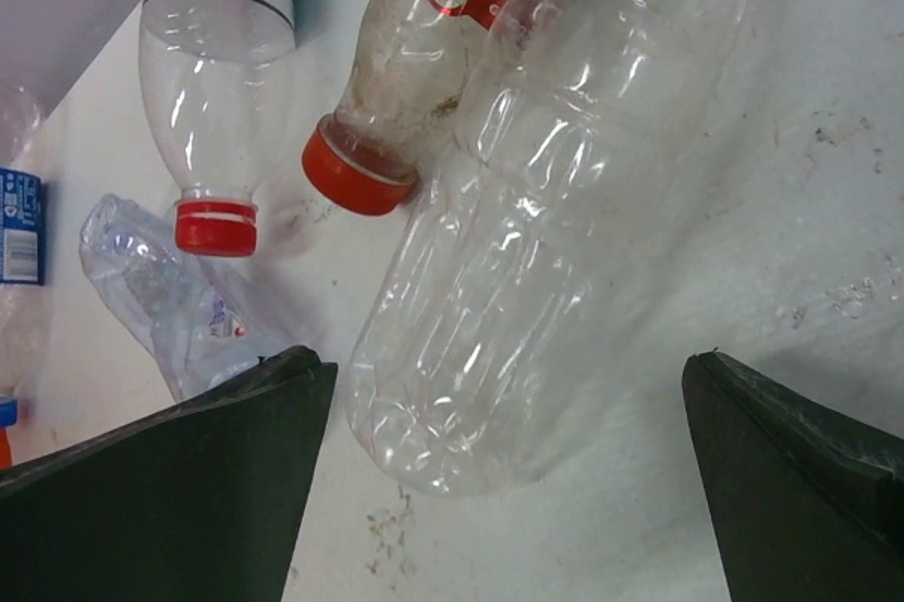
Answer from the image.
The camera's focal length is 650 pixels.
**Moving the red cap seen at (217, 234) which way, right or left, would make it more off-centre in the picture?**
Left.

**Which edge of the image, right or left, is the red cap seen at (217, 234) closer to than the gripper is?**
Left.

